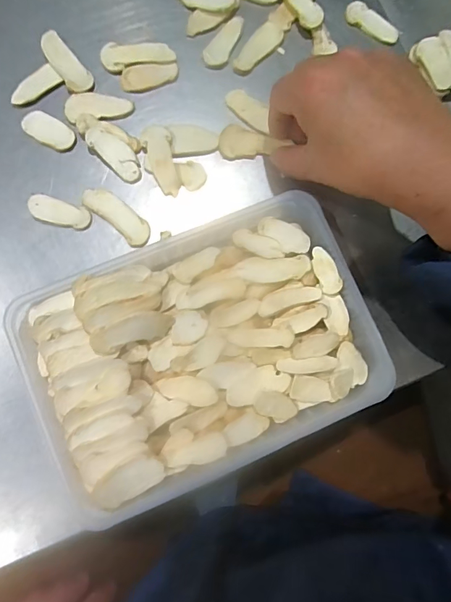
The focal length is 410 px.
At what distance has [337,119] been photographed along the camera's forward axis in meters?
0.23

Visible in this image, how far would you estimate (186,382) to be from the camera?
283 millimetres

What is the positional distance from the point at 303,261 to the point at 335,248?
0.03 metres

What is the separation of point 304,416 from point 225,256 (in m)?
0.13

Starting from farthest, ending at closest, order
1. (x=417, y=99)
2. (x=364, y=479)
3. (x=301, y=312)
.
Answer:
(x=364, y=479)
(x=301, y=312)
(x=417, y=99)

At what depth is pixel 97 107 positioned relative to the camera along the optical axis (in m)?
0.32

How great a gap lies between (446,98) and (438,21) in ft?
0.23

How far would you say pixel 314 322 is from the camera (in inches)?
11.55

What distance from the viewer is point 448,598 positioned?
0.19 m

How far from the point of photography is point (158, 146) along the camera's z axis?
12.44 inches

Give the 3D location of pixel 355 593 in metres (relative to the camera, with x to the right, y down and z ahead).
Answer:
(0.063, 0.142, 0.201)

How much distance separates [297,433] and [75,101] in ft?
0.99

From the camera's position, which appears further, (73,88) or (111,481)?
(73,88)

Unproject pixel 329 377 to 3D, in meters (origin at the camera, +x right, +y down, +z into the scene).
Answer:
(0.073, 0.054, 0.291)

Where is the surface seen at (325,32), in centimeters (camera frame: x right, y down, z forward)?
(8.4, -22.5, 34.6)

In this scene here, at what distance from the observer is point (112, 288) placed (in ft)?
0.92

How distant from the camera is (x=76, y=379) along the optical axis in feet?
0.88

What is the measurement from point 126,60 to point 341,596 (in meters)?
0.38

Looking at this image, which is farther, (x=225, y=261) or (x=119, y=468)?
(x=225, y=261)

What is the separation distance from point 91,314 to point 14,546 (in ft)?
0.53

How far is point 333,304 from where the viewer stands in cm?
29.8

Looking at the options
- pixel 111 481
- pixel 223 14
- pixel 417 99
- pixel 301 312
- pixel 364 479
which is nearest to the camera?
pixel 417 99

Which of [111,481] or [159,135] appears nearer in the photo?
[111,481]
